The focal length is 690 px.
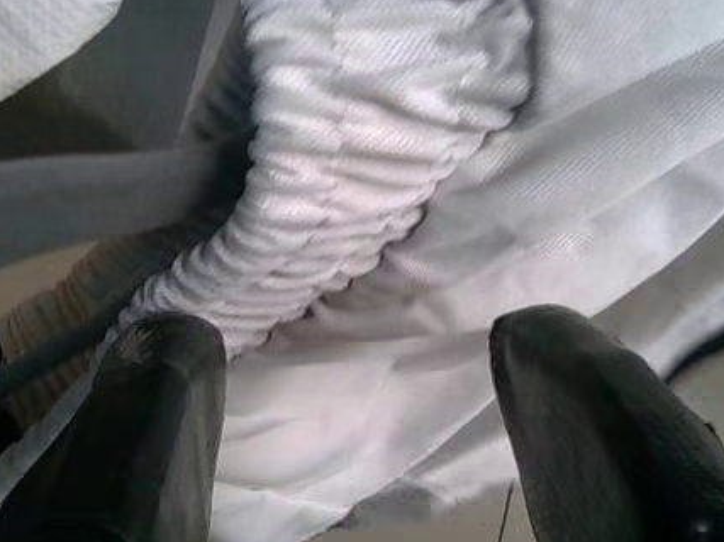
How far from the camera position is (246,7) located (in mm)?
100

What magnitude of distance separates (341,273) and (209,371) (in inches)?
1.76

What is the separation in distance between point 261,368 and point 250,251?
5.0cm

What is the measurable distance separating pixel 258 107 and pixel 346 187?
0.060 ft

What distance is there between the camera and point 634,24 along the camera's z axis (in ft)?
0.367

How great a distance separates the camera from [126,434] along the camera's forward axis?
65 mm

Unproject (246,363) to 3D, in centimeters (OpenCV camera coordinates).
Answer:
(-2.4, 1.9, 14.2)

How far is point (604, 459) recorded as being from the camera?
6.8 centimetres

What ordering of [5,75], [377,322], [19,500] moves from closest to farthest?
[19,500], [377,322], [5,75]

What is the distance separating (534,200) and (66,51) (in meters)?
0.601

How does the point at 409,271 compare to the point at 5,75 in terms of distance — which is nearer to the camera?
the point at 409,271

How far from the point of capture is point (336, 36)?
0.102 meters

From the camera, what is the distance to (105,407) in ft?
0.227

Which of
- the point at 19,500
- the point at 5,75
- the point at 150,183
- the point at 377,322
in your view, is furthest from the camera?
the point at 5,75

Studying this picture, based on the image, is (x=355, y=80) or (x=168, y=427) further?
(x=355, y=80)

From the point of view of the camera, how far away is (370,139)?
10.5cm

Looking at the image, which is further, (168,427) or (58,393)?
(58,393)

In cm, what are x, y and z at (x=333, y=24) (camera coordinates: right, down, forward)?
(-0.4, -3.6, 10.3)

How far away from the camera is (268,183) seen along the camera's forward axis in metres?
0.100

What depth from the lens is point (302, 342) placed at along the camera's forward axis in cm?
14.2

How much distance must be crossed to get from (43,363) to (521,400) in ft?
0.270

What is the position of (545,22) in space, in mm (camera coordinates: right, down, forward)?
(28, -38, 107)

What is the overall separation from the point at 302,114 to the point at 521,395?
51mm
